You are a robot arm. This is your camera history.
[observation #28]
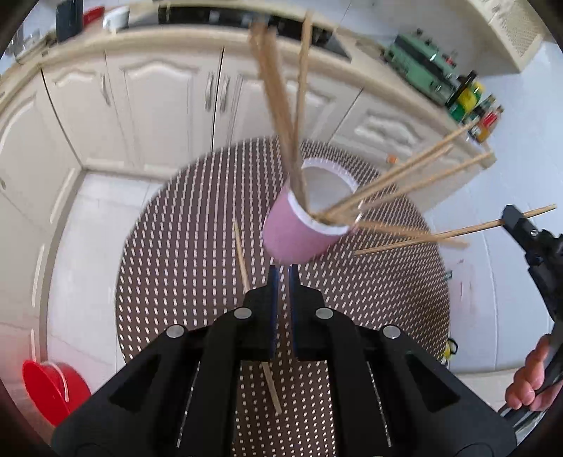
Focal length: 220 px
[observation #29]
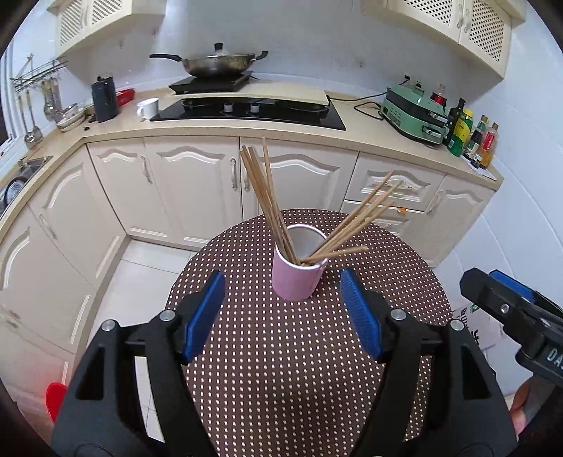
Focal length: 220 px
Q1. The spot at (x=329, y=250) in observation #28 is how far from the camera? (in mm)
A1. about 295 mm

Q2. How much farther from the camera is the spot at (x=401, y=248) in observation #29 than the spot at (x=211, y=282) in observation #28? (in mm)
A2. 219 mm

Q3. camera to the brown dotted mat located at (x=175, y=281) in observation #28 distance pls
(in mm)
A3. about 220 mm

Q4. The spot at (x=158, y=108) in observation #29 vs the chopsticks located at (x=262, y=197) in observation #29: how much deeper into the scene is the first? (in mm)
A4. about 462 mm

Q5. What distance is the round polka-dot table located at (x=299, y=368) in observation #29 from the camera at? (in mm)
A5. about 266 mm

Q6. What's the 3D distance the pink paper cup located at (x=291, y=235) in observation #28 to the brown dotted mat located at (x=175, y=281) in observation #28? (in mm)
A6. about 144 mm

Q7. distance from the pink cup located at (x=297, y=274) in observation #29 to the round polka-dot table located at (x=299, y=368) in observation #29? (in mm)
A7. about 149 mm

